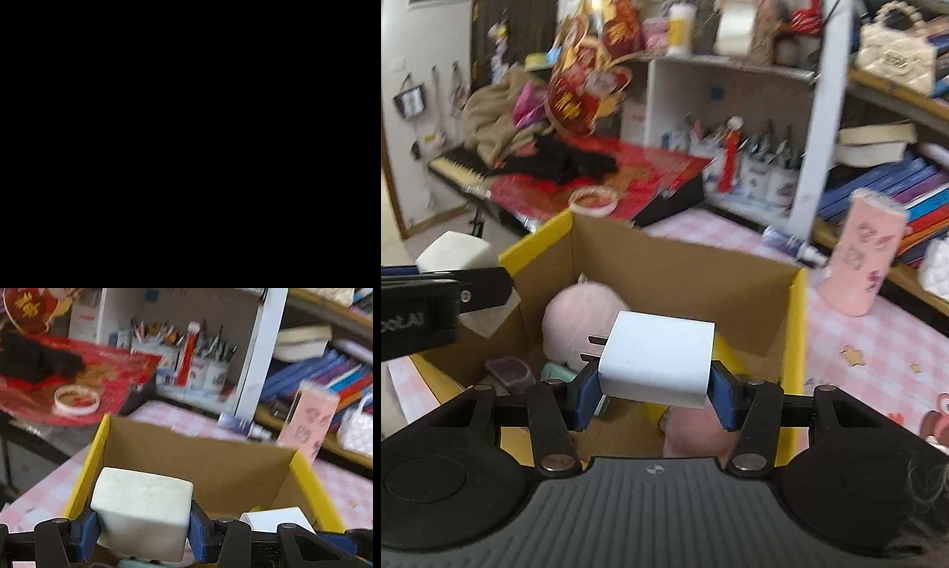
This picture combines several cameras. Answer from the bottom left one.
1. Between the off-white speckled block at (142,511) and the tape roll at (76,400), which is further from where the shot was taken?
My answer is the tape roll.
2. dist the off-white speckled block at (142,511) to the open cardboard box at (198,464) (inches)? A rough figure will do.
roughly 9 inches
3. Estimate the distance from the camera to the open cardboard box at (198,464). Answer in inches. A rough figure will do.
Approximately 13 inches.
